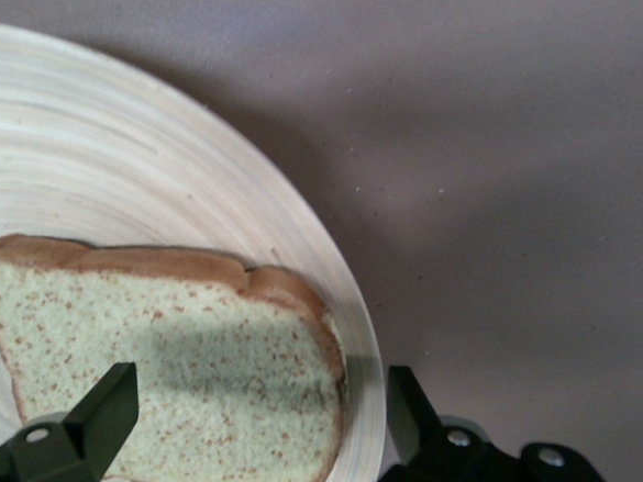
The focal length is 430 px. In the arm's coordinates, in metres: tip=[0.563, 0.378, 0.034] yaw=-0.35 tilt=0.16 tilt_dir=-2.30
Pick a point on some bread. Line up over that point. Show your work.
Bread: pixel (233, 349)
Spot straight below the gripper: (266, 375)
Offset right in the image: about -0.011 m
Offset up in the image: about 0.015 m
Image right, in the arm's axes = (cos(yaw), sin(yaw)) = (cos(-0.35), sin(-0.35)) = (0.939, -0.343)
Image up, in the arm's axes = (-sin(yaw), cos(yaw)) = (0.343, 0.939)
Move = offset right * image right + offset up * image up = -0.011 * (0.939, -0.343) + 0.015 * (0.343, 0.939) = (-0.005, 0.018) m
New position = tip + move = (0.563, 0.378) + (-0.005, 0.018) = (0.558, 0.396) m
Distance to move = sqrt((-0.005)^2 + 0.018^2) = 0.019 m
Lined up to begin with (within 0.02 m)? 0.019 < 0.02, so yes
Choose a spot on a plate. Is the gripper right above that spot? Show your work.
Plate: pixel (65, 142)
Spot straight below the gripper: (266, 375)
Offset right in the image: about -0.070 m
Offset up in the image: about 0.089 m
Image right, in the arm's axes = (cos(yaw), sin(yaw)) = (cos(-0.35), sin(-0.35)) = (0.939, -0.343)
Image up, in the arm's axes = (-sin(yaw), cos(yaw)) = (0.343, 0.939)
Move = offset right * image right + offset up * image up = -0.070 * (0.939, -0.343) + 0.089 * (0.343, 0.939) = (-0.035, 0.108) m
New position = tip + move = (0.563, 0.378) + (-0.035, 0.108) = (0.528, 0.486) m
Distance to move = sqrt((-0.035)^2 + 0.108^2) = 0.114 m
Lined up (within 0.02 m)? 0.114 >= 0.02, so no
